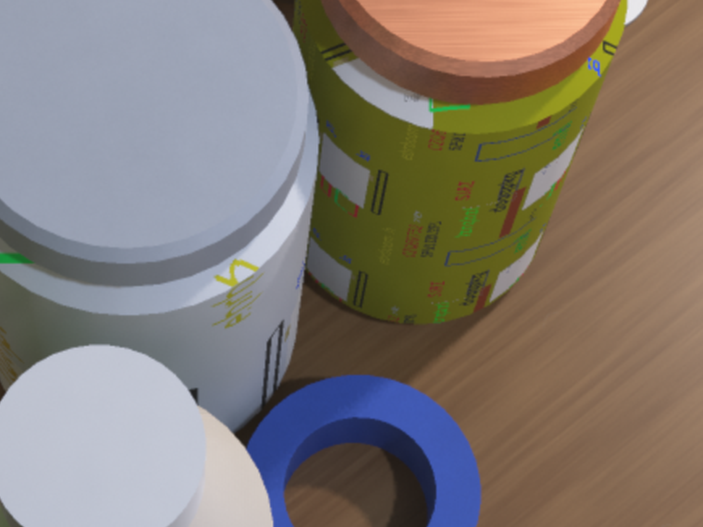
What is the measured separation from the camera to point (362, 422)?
0.472 metres

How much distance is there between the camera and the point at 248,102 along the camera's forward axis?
383 mm

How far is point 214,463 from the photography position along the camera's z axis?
33.9 cm

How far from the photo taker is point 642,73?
1.717ft

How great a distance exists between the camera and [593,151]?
0.515 metres

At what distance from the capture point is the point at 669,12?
530 millimetres

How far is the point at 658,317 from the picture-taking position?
501 millimetres

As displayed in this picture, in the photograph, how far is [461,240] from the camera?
0.445 metres
